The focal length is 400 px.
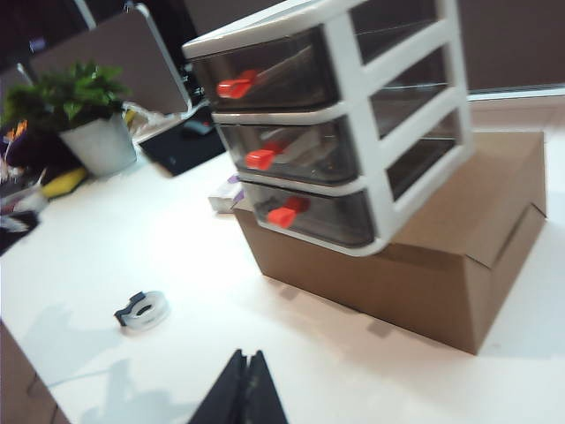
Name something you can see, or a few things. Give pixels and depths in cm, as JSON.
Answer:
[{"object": "potted plant", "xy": [89, 116], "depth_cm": 90.2}, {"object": "tape", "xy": [143, 311], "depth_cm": 46.6}]

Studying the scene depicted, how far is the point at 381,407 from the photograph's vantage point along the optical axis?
0.29m

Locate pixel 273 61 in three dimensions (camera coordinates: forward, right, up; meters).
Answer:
(0.234, -0.008, 0.087)

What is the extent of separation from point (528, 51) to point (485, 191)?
0.40 m

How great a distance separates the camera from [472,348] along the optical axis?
0.29m

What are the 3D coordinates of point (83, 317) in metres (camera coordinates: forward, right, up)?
(0.501, -0.254, -0.133)

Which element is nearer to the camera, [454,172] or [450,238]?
[450,238]

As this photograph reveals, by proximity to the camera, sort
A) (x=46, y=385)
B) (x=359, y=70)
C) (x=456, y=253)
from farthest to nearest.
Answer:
(x=46, y=385), (x=456, y=253), (x=359, y=70)

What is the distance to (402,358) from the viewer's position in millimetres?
314

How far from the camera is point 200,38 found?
28.1cm

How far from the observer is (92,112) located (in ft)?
2.96

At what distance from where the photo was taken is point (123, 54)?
1.27m

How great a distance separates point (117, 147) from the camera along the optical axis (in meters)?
0.99

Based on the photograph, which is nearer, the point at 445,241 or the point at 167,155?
the point at 445,241

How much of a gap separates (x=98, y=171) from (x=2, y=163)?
422 millimetres

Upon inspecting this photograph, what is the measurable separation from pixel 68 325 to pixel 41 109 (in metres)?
0.61

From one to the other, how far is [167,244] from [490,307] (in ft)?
1.46

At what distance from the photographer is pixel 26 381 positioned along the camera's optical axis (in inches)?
16.76
